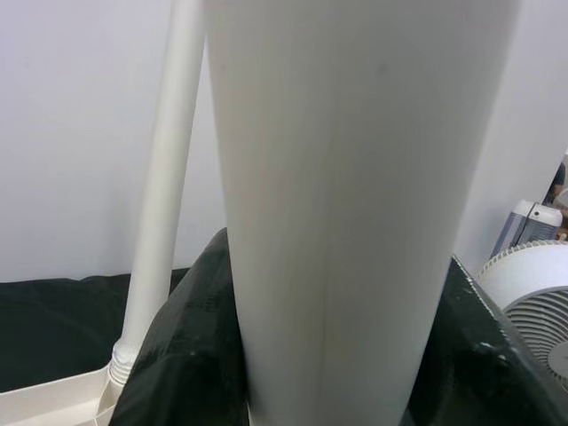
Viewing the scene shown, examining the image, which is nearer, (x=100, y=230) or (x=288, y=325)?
(x=288, y=325)

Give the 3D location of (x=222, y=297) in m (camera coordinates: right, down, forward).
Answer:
(-0.011, 0.014, 0.060)

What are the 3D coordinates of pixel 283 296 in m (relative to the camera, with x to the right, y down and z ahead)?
(-0.001, 0.013, 0.055)

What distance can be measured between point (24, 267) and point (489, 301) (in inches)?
20.46

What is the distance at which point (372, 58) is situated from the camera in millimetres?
46

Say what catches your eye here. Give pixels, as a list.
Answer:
- white fan (532,288)

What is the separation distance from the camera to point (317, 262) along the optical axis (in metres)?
0.056

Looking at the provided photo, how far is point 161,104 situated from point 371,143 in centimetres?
23.3

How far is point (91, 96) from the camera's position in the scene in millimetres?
420

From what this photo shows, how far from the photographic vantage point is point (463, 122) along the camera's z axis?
5.2cm

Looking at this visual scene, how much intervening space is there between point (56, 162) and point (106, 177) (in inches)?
2.25

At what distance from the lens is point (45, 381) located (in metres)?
0.350

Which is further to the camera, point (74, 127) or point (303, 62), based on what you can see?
point (74, 127)

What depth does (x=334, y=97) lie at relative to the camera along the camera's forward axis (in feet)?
0.157

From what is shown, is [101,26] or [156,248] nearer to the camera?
[156,248]

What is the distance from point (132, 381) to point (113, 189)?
461 mm

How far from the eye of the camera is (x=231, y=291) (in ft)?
0.203

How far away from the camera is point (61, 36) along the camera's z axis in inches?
15.35
